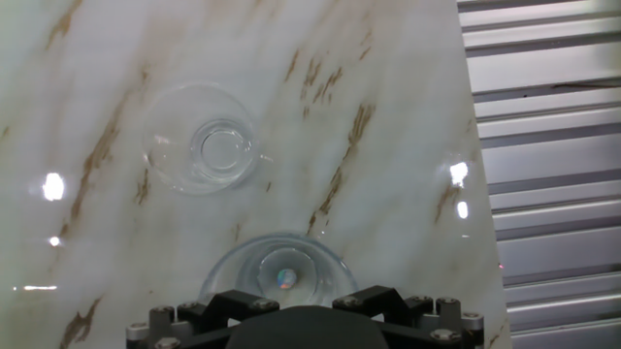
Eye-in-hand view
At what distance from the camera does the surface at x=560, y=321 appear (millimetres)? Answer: 373 millimetres.
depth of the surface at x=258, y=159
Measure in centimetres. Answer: 37.0 centimetres.
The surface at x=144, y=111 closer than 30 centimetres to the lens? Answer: Nope.
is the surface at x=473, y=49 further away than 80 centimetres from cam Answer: Nope.
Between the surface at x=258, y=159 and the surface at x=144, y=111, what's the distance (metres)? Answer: 0.104 metres.
